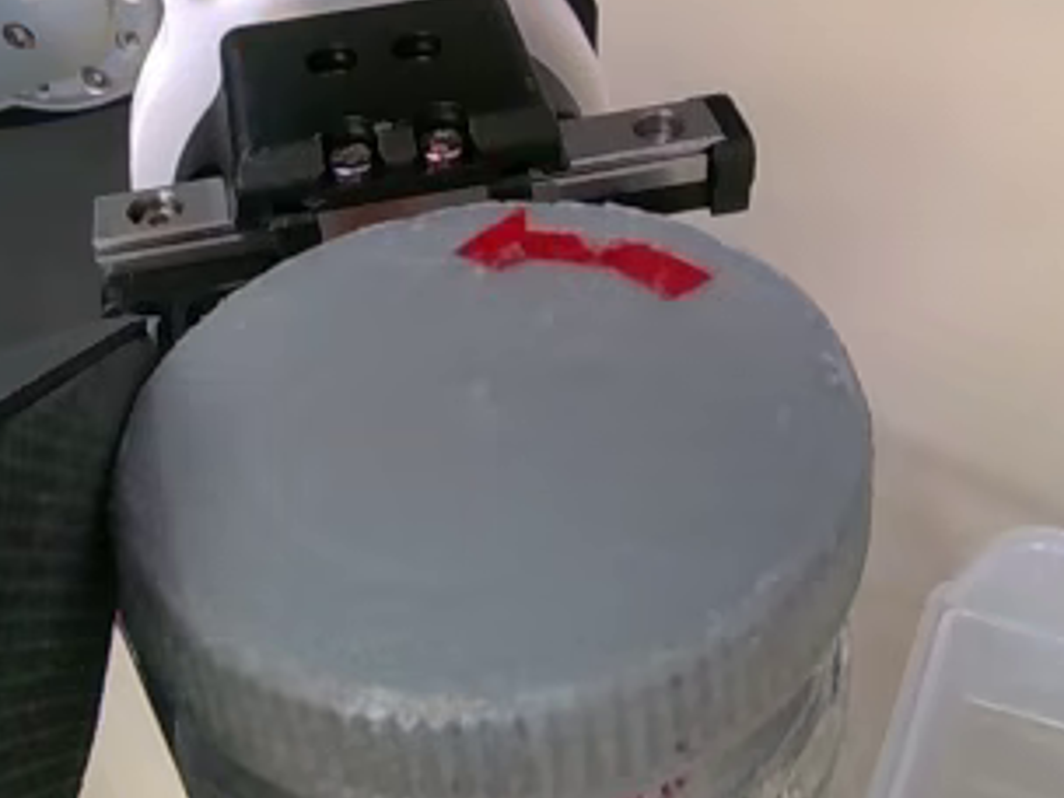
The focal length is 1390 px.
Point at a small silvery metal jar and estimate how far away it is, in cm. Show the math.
Pixel: (495, 498)
Edges: (134, 645), (841, 645)
Span in the image = 841 − 134 = 707 px
True span ≈ 4.1 cm
Depth = focal length × true span ÷ span in the image = 1390 × 4.1 ÷ 707 = 8.1 cm
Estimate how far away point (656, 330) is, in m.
0.091
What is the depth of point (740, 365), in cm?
8.8
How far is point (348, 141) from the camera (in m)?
0.153
